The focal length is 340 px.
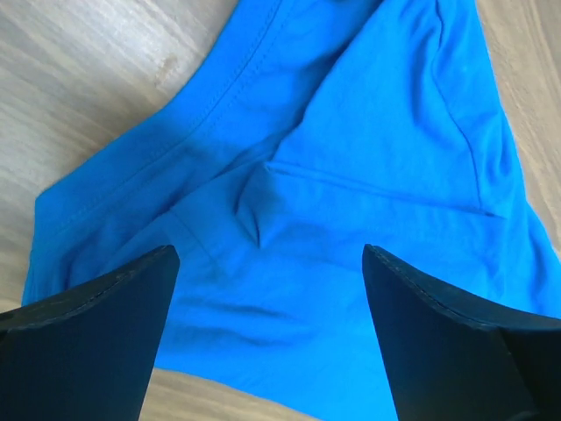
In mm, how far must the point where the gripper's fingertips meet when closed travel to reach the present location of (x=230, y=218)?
38

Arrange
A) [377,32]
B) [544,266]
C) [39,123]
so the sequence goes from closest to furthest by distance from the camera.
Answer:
[39,123] → [377,32] → [544,266]

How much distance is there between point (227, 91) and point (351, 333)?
0.571ft

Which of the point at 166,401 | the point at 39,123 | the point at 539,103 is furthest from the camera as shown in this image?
the point at 539,103

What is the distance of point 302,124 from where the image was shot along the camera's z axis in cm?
17.7

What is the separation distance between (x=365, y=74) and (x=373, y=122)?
26mm

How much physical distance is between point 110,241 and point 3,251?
42 millimetres

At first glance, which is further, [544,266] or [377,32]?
[544,266]

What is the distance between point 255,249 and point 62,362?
0.388ft

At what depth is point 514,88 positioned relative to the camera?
228mm

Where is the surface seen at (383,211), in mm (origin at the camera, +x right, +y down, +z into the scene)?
(63, -2, 213)

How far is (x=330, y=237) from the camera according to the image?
7.99 inches

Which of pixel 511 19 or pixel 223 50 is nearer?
pixel 223 50

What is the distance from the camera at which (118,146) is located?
0.147 m

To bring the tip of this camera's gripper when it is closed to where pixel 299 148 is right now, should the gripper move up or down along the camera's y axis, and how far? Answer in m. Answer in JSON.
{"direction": "up", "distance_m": 0.051}

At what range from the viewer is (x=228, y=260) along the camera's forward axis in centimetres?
18.2

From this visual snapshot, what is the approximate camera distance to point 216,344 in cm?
19.5

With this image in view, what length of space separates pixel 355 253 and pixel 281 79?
0.112 metres

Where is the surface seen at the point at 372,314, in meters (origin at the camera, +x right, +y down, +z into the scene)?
(0.037, 0.041, 0.142)

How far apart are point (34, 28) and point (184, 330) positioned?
0.149 m

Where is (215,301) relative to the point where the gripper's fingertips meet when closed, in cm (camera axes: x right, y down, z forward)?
(-3.1, 3.0, 3.7)

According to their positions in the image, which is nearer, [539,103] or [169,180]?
[169,180]

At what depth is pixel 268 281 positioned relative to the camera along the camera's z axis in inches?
7.68

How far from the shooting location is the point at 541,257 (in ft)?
0.957

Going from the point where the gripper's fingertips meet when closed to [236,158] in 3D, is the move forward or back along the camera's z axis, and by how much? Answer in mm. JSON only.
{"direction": "forward", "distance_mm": 21}

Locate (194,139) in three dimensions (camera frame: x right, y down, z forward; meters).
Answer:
(-0.041, -0.036, 0.159)

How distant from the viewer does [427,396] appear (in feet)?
0.289
